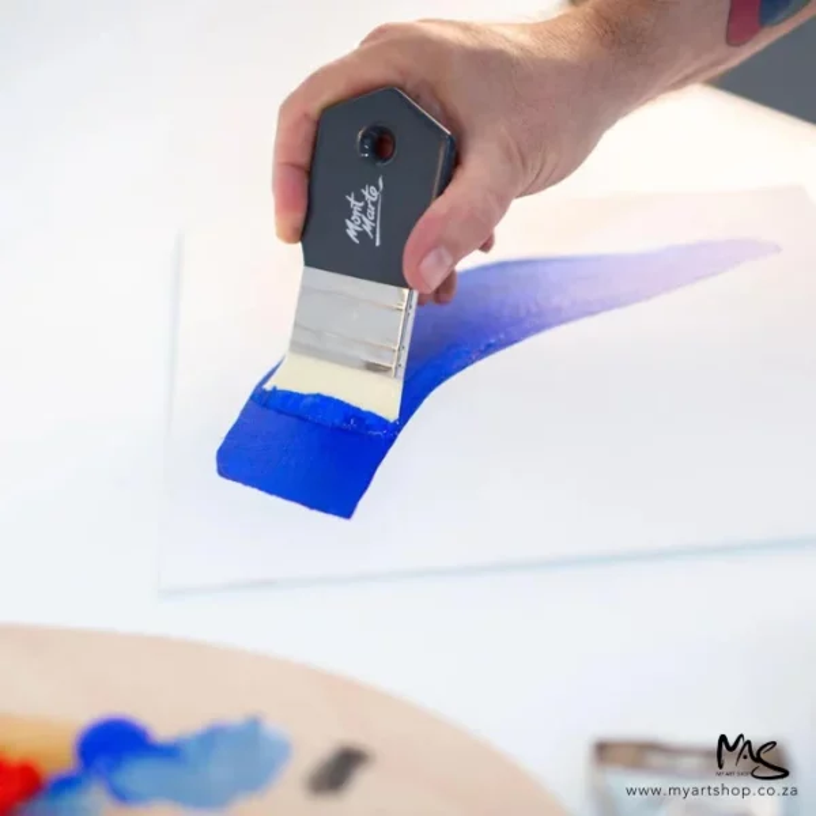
**Question:** I'm wondering whether the black brush handle at (373,184) is less wide than 20 mm. Format: JSON
**Answer:** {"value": false}

**Question:** How far does the camera sit from the black brush handle at (373,184)? Report lengths in millimeters. Format: JSON
**Answer:** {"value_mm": 599}

**Question:** If you measured the black brush handle at (373,184) with a tape, what would you get along its longest side? Report lengths in millimeters. Format: JSON
**Answer:** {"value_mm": 76}

